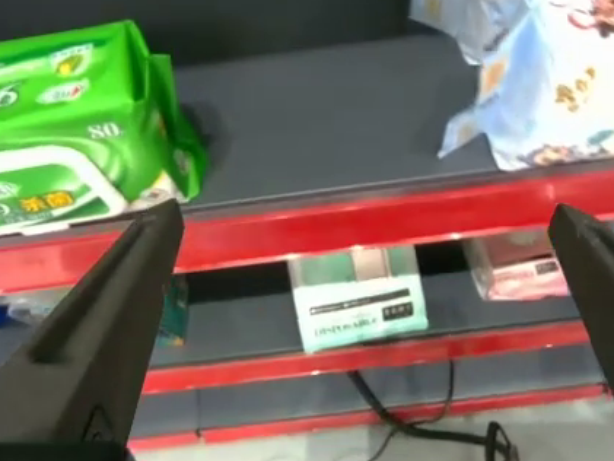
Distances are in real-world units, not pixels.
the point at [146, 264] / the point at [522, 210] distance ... 27.9 centimeters.
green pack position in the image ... [13, 130]
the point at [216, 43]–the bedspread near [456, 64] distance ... No bedspread visible.
